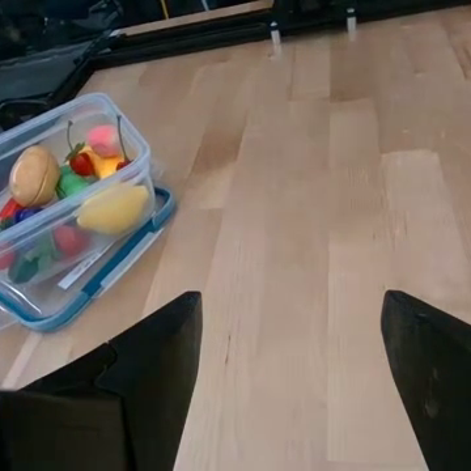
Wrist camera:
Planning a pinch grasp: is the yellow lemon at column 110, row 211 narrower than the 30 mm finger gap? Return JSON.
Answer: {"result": false}
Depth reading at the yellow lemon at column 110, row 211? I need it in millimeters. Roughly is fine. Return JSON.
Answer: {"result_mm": 337}
